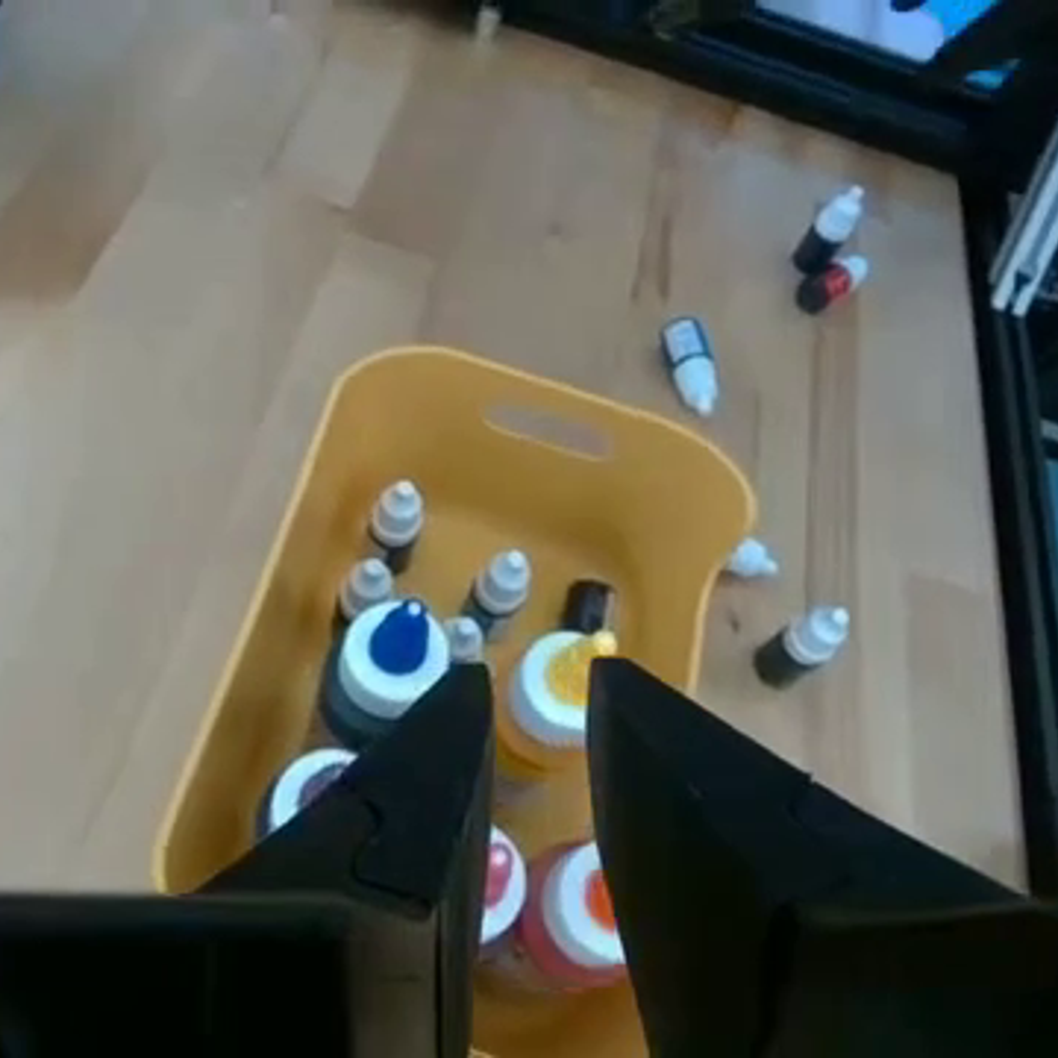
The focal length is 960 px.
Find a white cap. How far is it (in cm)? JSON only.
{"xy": [574, 900], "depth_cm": 22.3}
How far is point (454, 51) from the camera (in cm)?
53.6
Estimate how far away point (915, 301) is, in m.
0.511
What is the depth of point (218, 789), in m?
0.260
